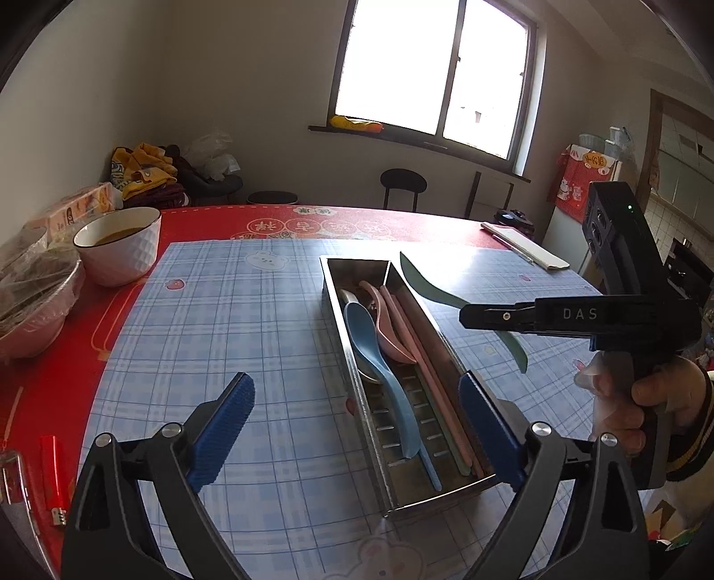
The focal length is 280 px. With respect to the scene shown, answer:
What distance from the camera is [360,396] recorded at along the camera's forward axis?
0.170 m

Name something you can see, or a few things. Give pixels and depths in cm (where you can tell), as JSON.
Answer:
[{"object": "mat", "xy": [232, 312], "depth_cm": 27.5}, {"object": "tray", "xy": [404, 498]}, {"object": "blue spoon", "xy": [379, 362], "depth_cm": 22.3}]

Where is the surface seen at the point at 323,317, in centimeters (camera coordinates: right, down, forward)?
(-3.3, 2.2, 29.5)

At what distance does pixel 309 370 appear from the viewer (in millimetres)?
232

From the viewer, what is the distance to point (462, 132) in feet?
4.658

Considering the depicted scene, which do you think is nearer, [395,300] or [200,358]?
[200,358]

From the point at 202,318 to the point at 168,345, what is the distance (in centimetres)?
5.1

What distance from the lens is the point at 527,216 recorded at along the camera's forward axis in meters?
1.731

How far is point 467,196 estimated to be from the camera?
1.535 meters

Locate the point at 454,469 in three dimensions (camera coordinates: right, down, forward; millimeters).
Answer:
(74, 129, 166)

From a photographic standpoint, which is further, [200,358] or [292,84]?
[292,84]

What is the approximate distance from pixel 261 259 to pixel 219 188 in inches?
28.18

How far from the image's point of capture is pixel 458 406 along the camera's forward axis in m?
0.199

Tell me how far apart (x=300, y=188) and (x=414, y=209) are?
0.591 m

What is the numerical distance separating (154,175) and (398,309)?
81.9cm

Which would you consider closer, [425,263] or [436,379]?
[436,379]

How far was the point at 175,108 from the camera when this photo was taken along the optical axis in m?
0.812

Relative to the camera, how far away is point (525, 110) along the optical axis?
1.349 metres
